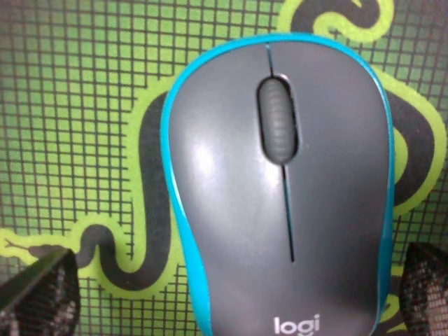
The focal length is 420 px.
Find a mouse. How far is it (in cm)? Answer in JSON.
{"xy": [281, 188], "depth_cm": 9.8}
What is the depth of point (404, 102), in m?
0.127
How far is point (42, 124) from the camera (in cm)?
12.7
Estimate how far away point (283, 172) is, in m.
0.099
